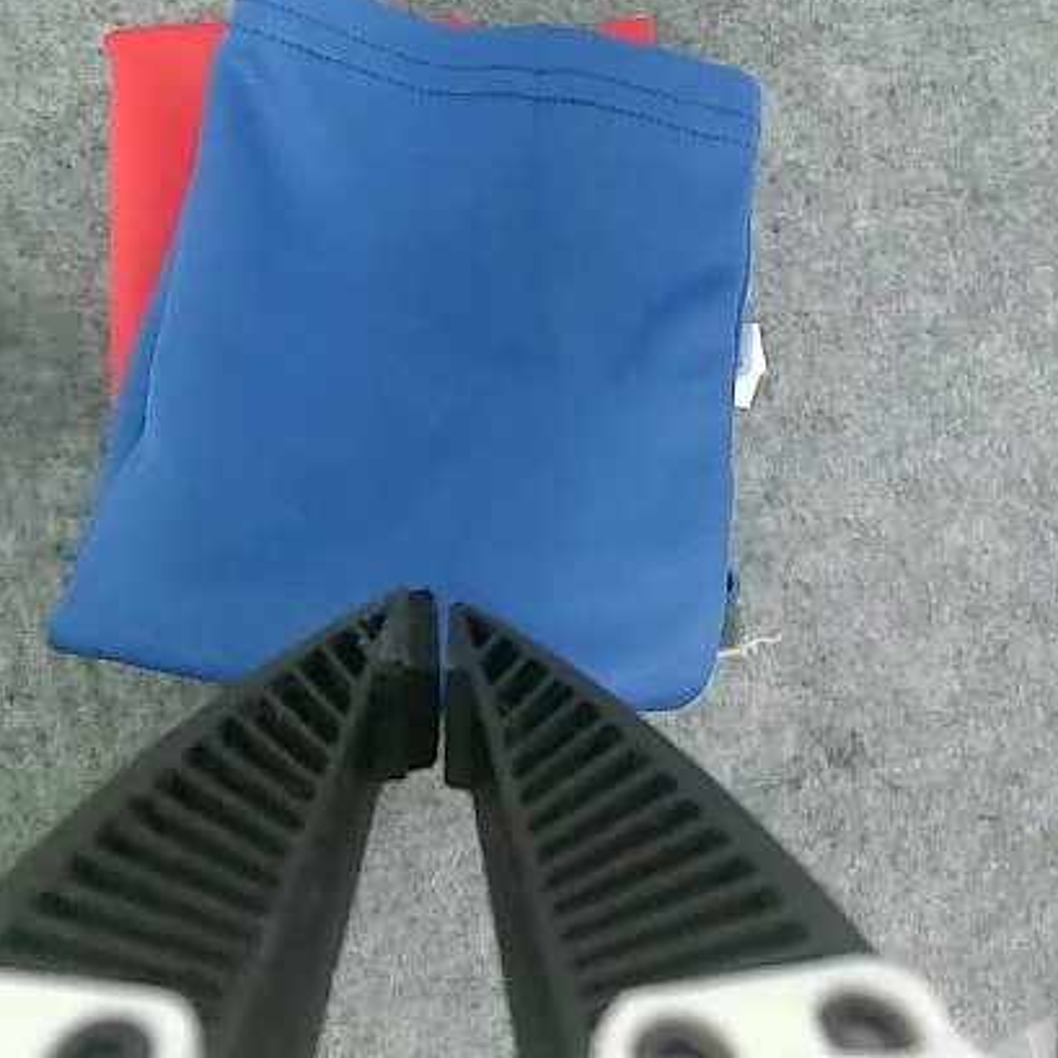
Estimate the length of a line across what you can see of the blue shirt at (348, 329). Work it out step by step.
Real size ≈ 17.9 cm
Edges: (117, 306), (763, 373)
Size in the image = √((763 - 117)² + (373 - 306)²) = 649 px
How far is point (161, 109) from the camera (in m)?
0.297
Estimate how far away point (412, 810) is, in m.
0.321
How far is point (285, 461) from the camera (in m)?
0.262
